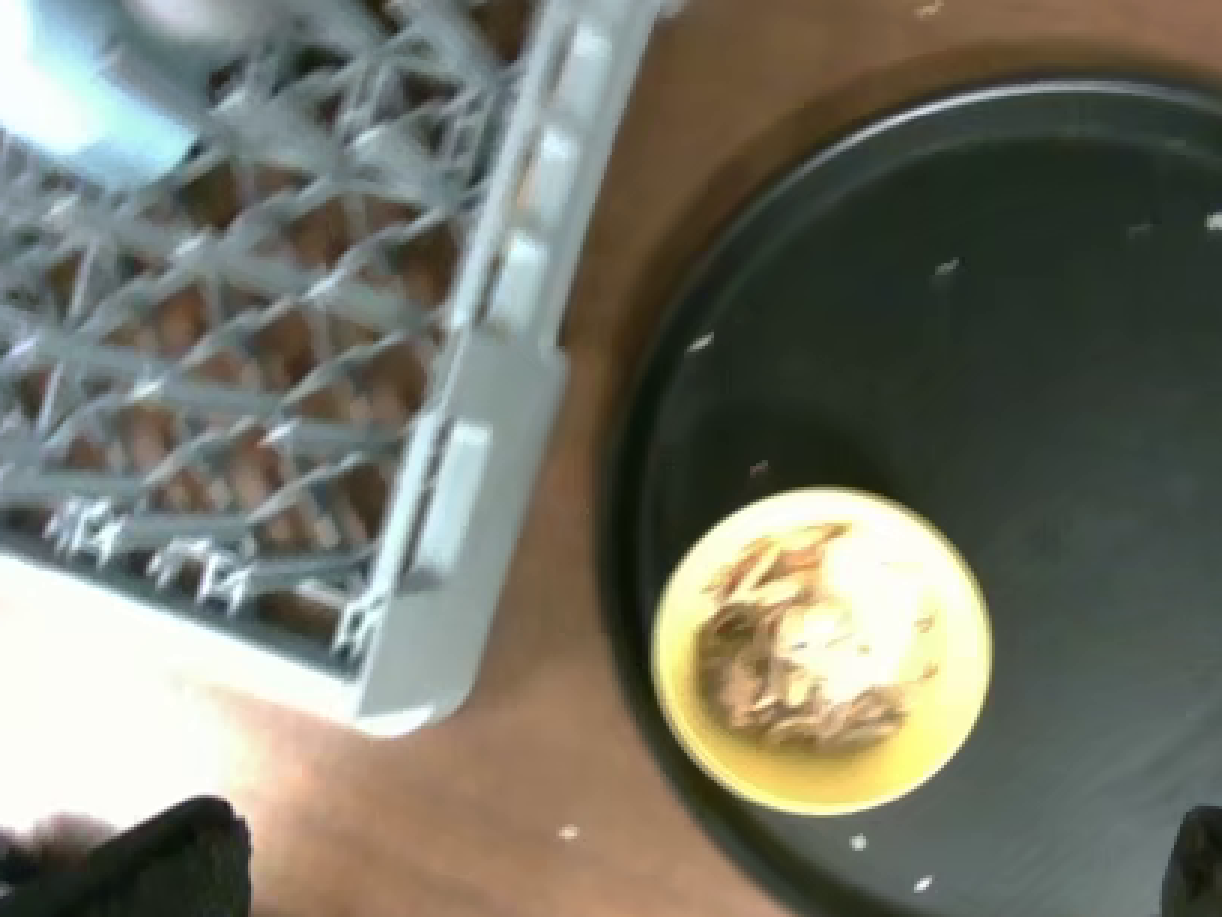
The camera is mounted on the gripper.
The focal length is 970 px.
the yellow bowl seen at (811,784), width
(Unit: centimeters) 12.7
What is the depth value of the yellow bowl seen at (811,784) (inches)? 14.9
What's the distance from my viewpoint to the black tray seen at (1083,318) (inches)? 15.5
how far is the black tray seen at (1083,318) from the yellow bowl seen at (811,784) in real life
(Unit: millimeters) 217
